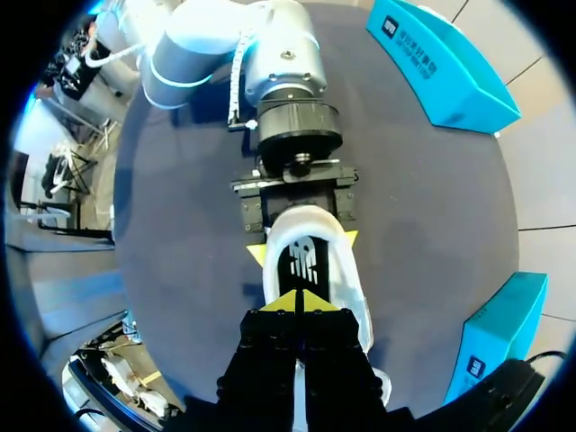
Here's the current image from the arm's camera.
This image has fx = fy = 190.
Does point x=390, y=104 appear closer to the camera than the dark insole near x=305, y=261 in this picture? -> No.
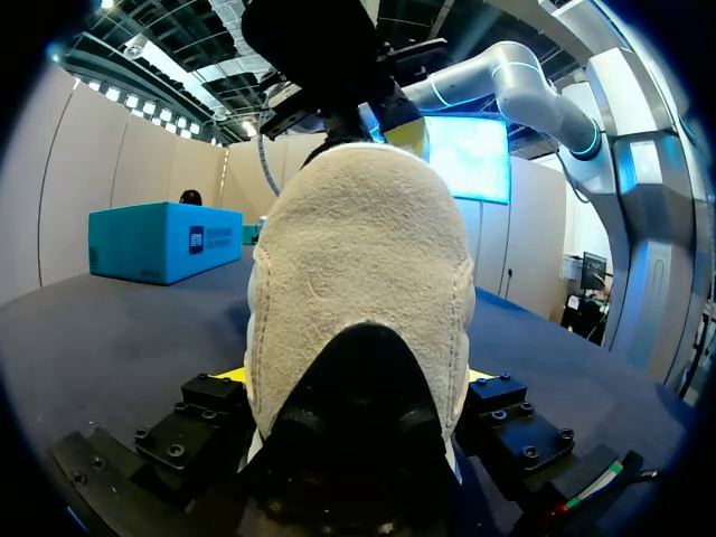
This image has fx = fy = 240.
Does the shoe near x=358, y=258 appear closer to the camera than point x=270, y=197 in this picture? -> Yes.
